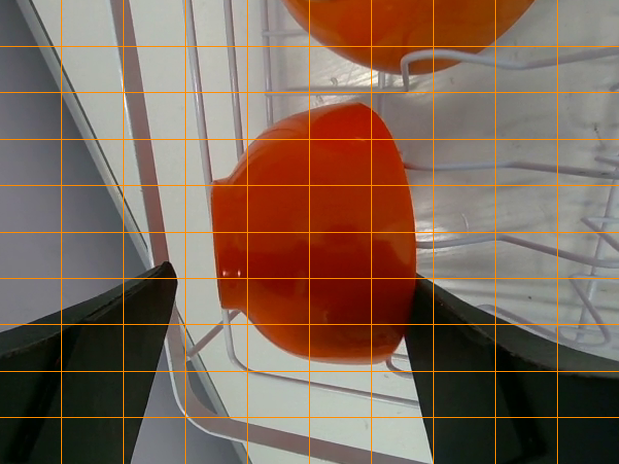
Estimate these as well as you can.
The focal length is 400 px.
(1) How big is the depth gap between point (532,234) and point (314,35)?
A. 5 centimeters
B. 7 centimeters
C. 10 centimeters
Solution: B. 7 centimeters
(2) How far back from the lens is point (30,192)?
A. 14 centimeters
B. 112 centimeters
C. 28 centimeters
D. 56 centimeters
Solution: C. 28 centimeters
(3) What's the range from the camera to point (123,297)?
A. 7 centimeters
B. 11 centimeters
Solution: B. 11 centimeters
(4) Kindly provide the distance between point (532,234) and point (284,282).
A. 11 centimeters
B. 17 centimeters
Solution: B. 17 centimeters
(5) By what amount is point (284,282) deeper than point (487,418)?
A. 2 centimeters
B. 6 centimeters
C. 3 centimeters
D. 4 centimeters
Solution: D. 4 centimeters
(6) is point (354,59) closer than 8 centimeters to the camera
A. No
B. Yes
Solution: A. No
